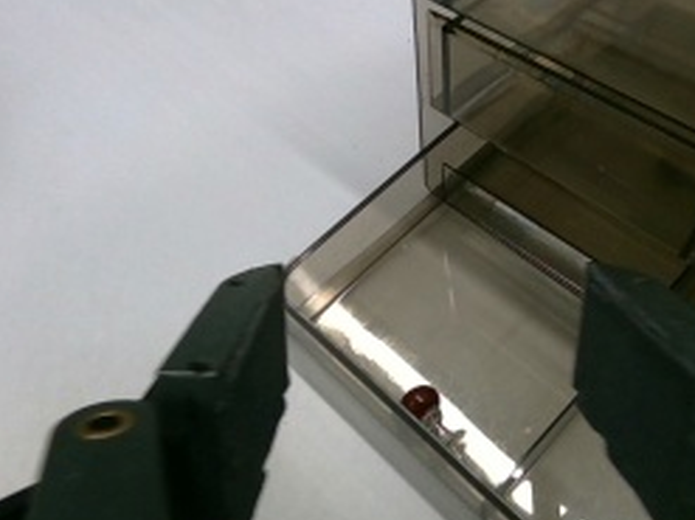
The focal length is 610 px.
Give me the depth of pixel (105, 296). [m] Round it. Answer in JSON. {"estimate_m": 0.20}
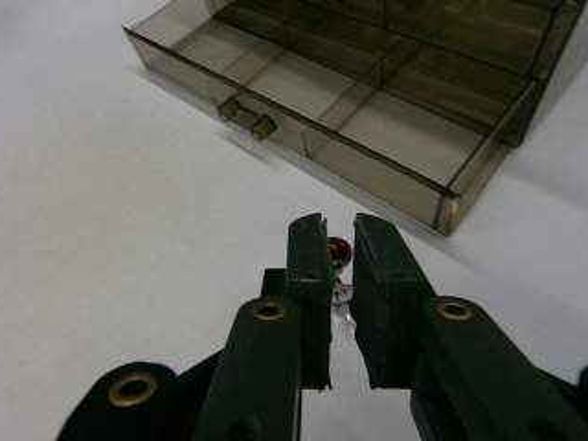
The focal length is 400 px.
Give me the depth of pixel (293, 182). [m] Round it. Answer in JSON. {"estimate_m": 0.20}
